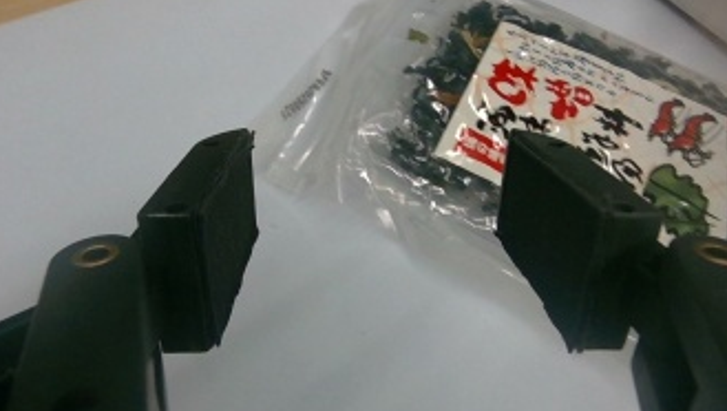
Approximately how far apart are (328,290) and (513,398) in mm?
78

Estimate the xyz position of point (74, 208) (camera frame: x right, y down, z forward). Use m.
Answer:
(-0.113, 0.001, 0.182)

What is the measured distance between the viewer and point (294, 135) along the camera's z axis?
0.211 meters

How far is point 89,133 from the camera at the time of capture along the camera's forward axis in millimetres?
199

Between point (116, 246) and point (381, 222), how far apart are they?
0.133 meters

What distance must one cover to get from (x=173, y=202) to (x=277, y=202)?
12.2 cm

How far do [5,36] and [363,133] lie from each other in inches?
6.94

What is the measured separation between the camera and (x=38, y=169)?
0.188m

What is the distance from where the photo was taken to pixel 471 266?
0.634 ft

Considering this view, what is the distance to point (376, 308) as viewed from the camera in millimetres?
185

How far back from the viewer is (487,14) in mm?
258

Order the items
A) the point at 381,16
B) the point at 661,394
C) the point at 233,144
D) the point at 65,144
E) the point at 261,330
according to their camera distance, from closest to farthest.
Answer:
1. the point at 661,394
2. the point at 233,144
3. the point at 261,330
4. the point at 65,144
5. the point at 381,16

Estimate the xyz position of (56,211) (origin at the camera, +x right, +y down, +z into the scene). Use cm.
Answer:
(-11.9, 0.2, 18.1)

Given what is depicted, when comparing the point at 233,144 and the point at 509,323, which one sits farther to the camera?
the point at 509,323

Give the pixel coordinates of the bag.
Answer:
(531, 131)

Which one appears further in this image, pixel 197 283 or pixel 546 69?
pixel 546 69

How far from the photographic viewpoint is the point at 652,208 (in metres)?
0.078

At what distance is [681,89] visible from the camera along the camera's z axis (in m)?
0.247
